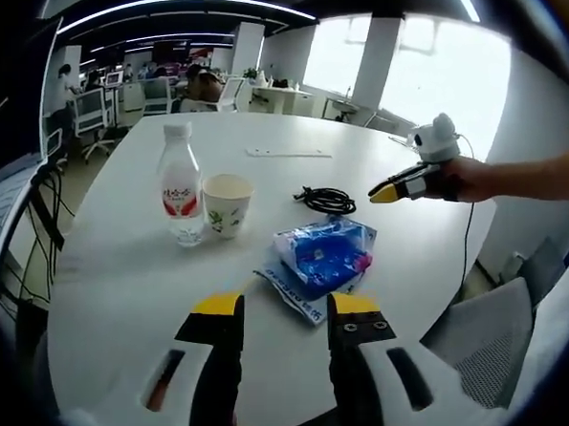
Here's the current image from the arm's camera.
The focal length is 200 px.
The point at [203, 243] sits 28cm from the camera.
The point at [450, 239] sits 42cm from the camera.
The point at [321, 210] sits 38cm from the camera.
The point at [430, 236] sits 41cm from the camera.
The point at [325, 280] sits 24cm from the camera.
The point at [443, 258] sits 36cm from the camera.
